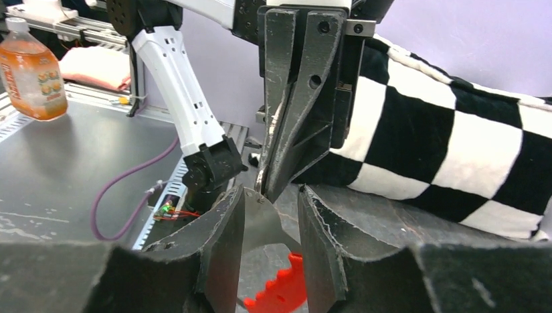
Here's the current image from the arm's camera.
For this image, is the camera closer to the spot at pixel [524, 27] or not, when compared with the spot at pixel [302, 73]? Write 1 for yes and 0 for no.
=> 0
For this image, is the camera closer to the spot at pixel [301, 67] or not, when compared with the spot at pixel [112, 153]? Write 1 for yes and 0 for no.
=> 1
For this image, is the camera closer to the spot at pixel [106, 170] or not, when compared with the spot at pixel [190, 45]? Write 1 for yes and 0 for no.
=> 1
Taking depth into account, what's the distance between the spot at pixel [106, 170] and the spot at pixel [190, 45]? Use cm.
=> 34.7
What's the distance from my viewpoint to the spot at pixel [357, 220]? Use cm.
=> 62.0
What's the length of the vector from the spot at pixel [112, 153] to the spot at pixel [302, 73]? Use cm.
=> 56.1
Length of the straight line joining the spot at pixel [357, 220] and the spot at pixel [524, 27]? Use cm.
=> 54.7
